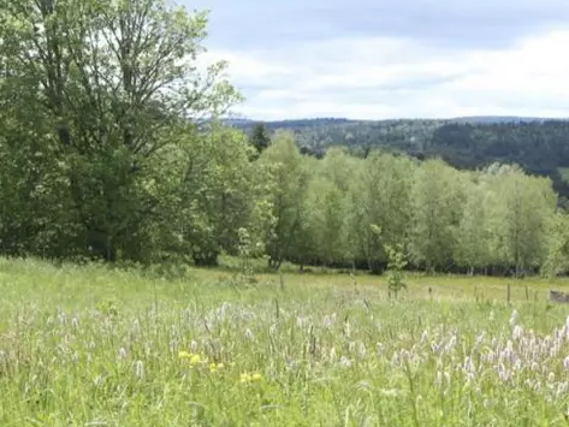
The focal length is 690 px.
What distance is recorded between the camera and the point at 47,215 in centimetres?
3159

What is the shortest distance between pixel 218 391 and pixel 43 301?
7365 mm

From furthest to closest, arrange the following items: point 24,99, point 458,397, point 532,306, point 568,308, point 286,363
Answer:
point 24,99 → point 568,308 → point 532,306 → point 286,363 → point 458,397

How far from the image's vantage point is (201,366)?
5068 millimetres

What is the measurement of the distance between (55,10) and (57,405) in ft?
98.0

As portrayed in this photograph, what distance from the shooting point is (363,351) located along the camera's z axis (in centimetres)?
532

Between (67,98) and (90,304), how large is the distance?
923 inches

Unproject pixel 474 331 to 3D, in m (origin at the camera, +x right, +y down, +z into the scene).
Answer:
(1.76, 1.10, 6.62)

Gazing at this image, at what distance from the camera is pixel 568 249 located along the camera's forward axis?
60461 mm

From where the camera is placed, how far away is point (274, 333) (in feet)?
19.7

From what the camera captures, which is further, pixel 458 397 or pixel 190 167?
pixel 190 167

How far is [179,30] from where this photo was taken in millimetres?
32255

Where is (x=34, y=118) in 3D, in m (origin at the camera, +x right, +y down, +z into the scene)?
(-11.63, -4.42, 31.42)

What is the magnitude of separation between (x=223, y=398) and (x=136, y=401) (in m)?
0.56

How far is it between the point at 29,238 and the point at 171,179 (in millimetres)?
7266

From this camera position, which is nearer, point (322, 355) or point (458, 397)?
point (458, 397)

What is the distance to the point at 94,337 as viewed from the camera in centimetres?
591

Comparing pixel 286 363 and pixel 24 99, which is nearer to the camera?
pixel 286 363

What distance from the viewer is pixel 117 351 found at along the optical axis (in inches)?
215

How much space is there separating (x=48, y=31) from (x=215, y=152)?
31.4 ft

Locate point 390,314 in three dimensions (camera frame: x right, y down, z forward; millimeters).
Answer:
(1388, 1337, 9319)

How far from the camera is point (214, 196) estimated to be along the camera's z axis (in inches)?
1377

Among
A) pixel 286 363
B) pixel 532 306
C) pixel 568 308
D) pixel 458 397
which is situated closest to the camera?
pixel 458 397
